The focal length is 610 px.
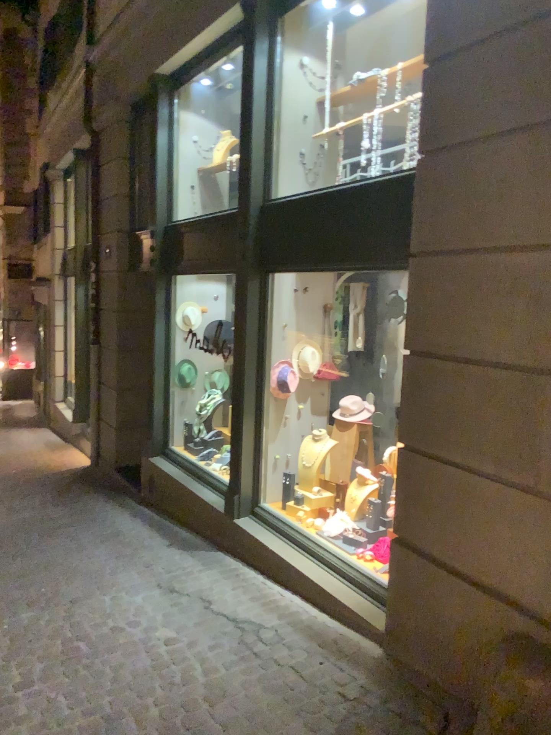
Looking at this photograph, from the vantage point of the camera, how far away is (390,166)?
3764 mm

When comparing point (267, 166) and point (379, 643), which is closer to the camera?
point (379, 643)

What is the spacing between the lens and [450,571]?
276 cm

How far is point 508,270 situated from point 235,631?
2389 millimetres

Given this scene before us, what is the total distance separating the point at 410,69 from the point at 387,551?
9.61ft

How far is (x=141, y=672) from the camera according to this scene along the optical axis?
118 inches

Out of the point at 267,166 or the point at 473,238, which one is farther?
the point at 267,166

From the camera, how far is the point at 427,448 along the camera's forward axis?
289cm

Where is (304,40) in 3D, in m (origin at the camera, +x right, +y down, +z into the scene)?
(0.22, -2.39, 4.56)

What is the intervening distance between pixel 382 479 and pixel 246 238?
201 centimetres

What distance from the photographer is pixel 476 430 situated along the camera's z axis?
2.61 m

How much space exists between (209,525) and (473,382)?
2874 mm

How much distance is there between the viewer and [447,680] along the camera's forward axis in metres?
2.74

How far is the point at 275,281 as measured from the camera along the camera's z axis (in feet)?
15.3

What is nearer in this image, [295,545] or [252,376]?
[295,545]

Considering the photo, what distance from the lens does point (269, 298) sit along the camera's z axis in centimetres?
465

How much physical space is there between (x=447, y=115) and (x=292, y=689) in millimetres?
2703

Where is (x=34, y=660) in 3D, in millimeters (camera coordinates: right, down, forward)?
(-1221, 1531, 3102)

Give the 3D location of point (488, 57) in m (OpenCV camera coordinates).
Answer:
(0.88, -1.25, 2.52)

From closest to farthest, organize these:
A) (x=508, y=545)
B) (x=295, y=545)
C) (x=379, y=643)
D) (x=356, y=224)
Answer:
(x=508, y=545) → (x=379, y=643) → (x=356, y=224) → (x=295, y=545)

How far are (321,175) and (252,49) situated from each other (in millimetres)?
1026

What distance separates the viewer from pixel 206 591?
3.91m

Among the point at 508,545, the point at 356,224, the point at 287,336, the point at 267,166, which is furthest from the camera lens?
the point at 287,336
